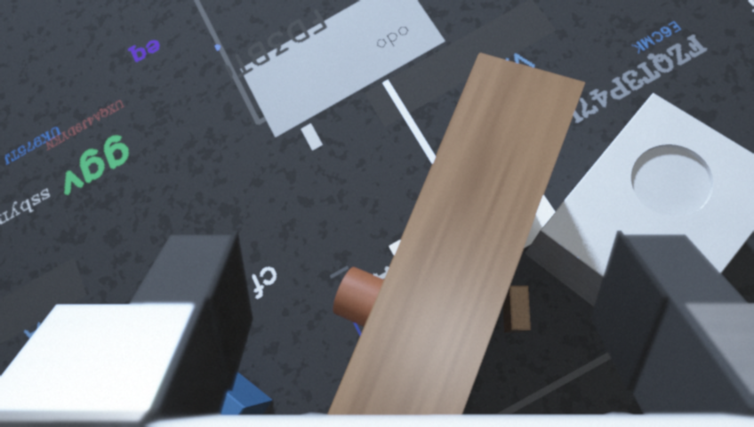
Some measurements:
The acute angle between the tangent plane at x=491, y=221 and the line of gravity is 90°.
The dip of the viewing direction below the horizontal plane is 73°.
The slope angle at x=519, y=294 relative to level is 0°.
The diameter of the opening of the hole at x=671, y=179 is 0.039 meters.
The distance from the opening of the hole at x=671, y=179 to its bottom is 0.004 meters.
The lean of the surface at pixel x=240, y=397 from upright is 1°.
